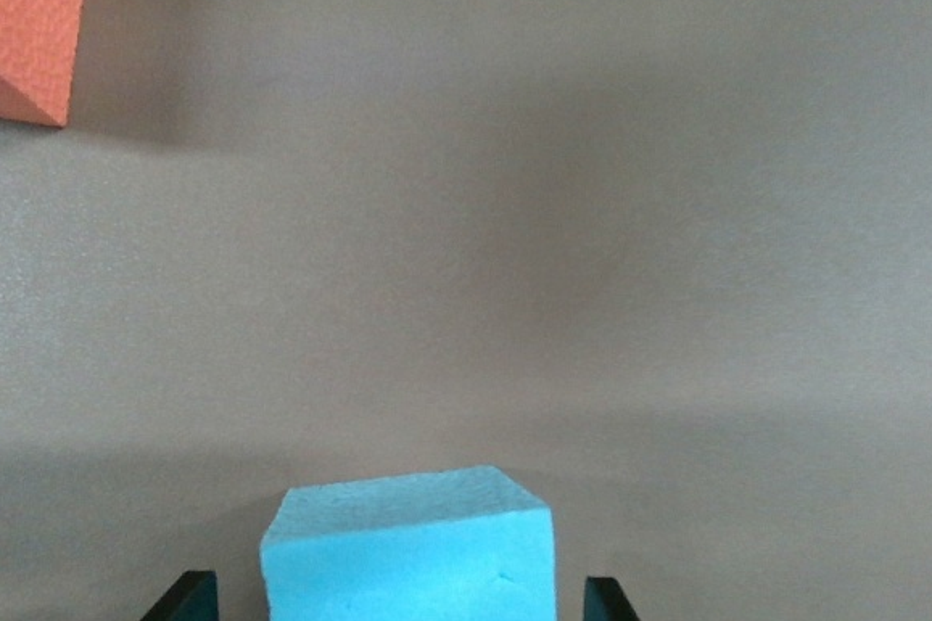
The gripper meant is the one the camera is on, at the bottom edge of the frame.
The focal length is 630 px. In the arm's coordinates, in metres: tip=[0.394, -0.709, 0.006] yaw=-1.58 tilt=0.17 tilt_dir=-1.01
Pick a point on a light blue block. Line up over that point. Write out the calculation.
Light blue block: at (409, 599)
Where the gripper would land: (401, 607)
Gap right in the image: about -0.002 m
Gap up in the image: about 0.018 m
Image right, in the arm's axes = (cos(yaw), sin(yaw)) = (cos(-1.58), sin(-1.58)) = (-0.009, -1.000)
Image up, in the arm's axes = (-sin(yaw), cos(yaw)) = (1.000, -0.009)
Move = gap right * image right + gap up * image up = -0.002 * (-0.009, -1.000) + 0.018 * (1.000, -0.009) = (0.018, 0.002) m
New position = tip + move = (0.394, -0.709) + (0.018, 0.002) = (0.412, -0.707) m
Distance to move = sqrt(0.018^2 + 0.002^2) = 0.018 m
Lined up before moving (within 0.02 m)? 0.018 < 0.02, so yes
